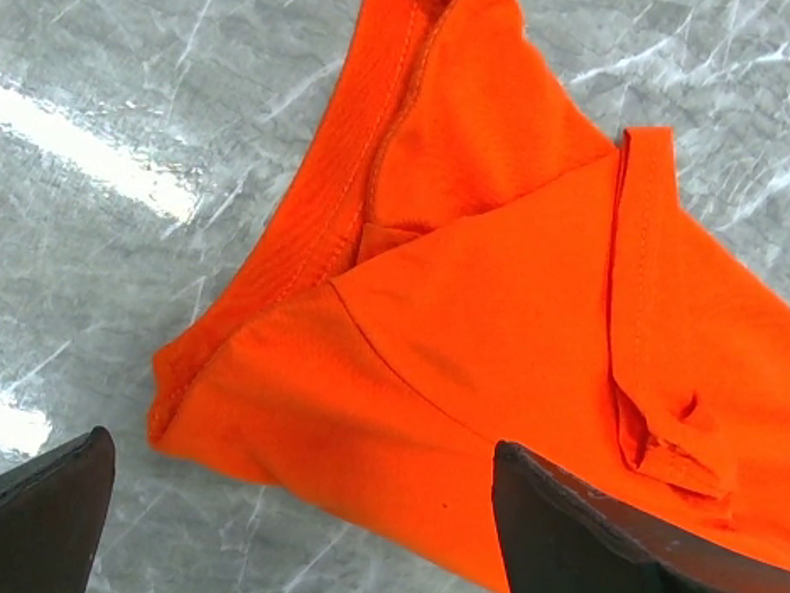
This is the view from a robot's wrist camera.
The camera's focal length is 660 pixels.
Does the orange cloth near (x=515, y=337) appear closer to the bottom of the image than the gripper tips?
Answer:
No.
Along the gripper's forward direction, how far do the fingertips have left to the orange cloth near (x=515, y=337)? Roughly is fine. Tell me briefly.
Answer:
10 centimeters more.
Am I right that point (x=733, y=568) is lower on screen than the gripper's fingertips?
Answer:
Yes.
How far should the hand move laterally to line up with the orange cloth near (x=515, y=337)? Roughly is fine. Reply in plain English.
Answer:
8 centimeters right to line up with the orange cloth near (x=515, y=337).
